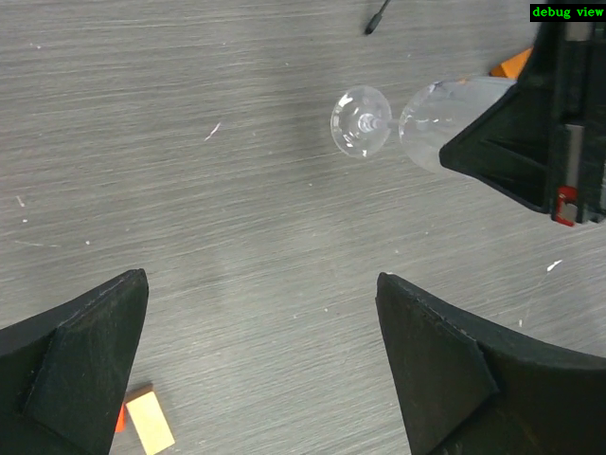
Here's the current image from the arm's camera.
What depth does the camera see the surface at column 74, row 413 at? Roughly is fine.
0.09 m
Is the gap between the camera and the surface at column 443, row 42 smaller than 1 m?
Yes
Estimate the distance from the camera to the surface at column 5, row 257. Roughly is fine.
0.33 m
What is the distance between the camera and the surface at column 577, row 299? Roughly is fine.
0.54 m
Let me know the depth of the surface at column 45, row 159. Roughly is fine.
0.35 m
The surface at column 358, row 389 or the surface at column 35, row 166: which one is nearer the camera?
The surface at column 35, row 166
